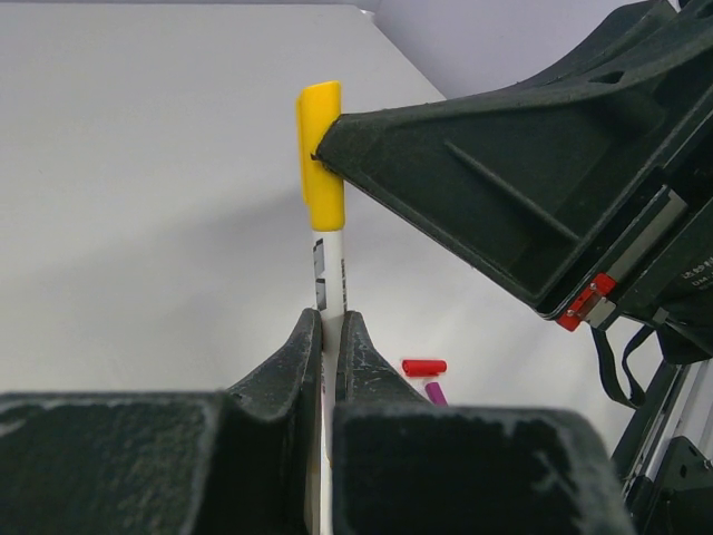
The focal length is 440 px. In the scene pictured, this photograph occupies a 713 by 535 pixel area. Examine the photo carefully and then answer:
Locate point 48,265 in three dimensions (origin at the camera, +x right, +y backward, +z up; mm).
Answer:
(-219, -308, 3)

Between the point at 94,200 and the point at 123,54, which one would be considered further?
the point at 123,54

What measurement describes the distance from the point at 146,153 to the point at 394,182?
13.66 inches

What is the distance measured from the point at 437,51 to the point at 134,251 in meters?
0.58

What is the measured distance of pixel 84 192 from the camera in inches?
13.75

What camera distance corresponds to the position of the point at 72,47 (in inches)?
16.72

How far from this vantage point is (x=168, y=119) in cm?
42.5

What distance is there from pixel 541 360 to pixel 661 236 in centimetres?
35.8

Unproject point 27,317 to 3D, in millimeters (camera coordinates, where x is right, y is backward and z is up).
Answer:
(-217, -285, -31)

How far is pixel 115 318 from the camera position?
30.7 centimetres

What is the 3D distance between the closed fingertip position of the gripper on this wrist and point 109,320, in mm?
234

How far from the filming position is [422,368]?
1.237 feet

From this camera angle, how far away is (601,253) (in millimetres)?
126

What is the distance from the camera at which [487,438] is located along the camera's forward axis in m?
0.03

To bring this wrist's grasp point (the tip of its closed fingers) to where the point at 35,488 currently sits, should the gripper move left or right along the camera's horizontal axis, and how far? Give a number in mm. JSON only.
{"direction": "left", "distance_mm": 24}

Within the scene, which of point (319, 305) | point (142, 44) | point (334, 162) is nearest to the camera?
point (334, 162)

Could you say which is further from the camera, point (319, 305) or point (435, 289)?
point (435, 289)

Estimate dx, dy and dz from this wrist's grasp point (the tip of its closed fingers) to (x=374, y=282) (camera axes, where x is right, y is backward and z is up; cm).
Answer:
(1.8, -26.9, 0.7)

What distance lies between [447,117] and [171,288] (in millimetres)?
279

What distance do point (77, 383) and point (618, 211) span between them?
1.013 feet

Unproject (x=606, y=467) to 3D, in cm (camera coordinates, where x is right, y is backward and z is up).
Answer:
(1.9, -3.2, -1.5)

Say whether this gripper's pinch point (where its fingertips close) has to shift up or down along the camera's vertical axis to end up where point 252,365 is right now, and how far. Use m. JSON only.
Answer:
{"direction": "down", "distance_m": 0.052}

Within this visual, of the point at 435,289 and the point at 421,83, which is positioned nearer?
the point at 435,289

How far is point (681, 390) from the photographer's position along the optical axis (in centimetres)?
51.8

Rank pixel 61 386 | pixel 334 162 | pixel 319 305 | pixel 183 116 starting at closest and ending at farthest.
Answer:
pixel 334 162 → pixel 319 305 → pixel 61 386 → pixel 183 116

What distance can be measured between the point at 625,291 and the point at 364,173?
0.08m

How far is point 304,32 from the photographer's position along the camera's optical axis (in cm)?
61.1
